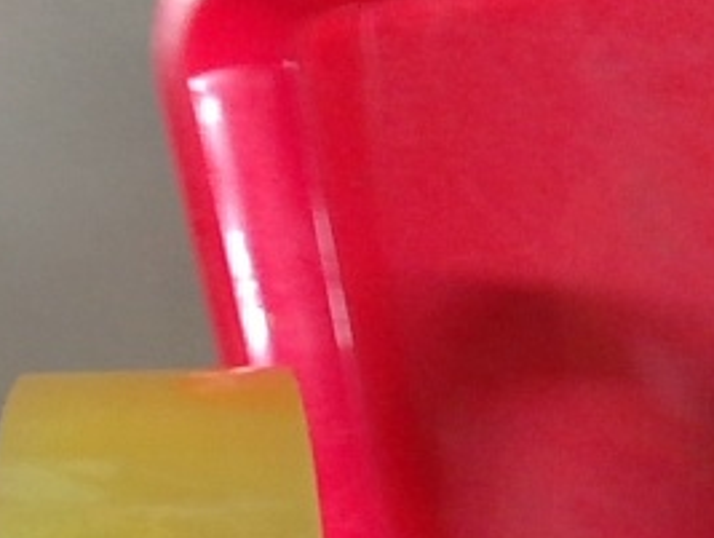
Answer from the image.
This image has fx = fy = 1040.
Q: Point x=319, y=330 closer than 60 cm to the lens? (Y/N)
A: Y
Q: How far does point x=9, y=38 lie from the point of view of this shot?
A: 37.8 cm
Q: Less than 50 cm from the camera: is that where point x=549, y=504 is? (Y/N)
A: Y
